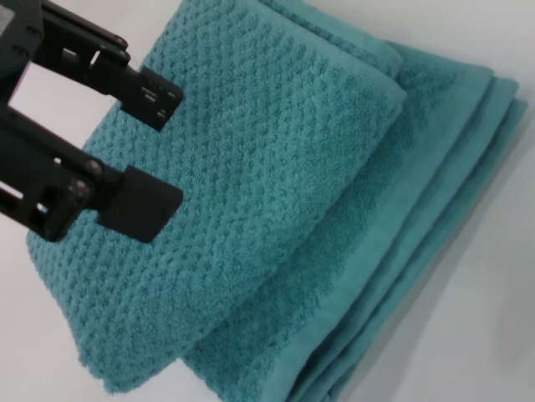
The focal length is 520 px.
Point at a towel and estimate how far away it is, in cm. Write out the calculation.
Position in the image: (329, 150)
Edges: (161, 133), (402, 298)
Apparent size = √((402 - 161)² + (298 - 133)²) = 292 px
Real size ≈ 13.5 cm
Depth = focal length × real size / apparent size = 520 × 13.5 / 292 = 24.0 cm
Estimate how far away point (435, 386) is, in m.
0.23
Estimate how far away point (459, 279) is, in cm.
23.4
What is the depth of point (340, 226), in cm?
24.7
